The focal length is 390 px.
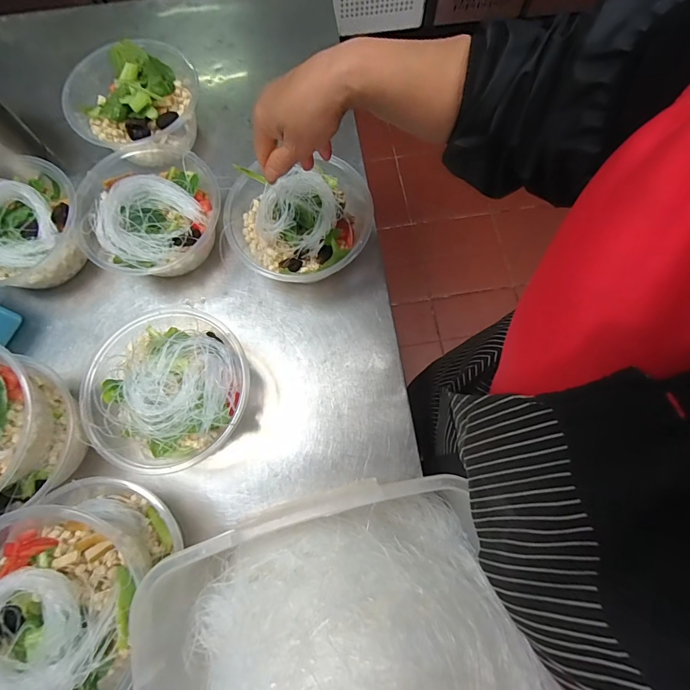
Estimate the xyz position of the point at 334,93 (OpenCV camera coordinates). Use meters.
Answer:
(-0.008, -0.189, 0.289)

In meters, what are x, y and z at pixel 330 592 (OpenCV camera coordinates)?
(-0.012, 0.195, 0.304)

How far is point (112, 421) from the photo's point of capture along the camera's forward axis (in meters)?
0.397

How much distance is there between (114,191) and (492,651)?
1.894 feet

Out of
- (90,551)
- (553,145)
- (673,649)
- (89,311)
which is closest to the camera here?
(673,649)

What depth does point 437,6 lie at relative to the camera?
1.379 metres

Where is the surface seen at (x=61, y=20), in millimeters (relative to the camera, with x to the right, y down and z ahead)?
(-452, -516, 613)

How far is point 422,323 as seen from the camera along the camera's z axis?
4.170ft

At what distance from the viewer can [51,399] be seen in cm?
42.0

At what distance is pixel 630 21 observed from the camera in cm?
22.7

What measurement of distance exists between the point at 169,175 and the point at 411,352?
0.878 meters

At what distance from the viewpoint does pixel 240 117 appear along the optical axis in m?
0.560

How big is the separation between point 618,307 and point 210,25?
0.717m

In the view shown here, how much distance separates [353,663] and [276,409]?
0.256m

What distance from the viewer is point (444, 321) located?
1.277 meters

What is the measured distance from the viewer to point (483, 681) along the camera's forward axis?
10.72 inches

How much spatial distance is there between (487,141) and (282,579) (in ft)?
1.257

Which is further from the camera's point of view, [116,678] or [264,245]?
[264,245]

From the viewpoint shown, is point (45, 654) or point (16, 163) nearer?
point (45, 654)

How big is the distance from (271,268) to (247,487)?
25.2 centimetres

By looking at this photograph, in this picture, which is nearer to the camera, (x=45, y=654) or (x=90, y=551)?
(x=45, y=654)

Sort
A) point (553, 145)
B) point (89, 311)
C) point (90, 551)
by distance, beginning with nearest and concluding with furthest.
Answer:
point (553, 145) < point (90, 551) < point (89, 311)

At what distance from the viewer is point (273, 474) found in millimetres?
436
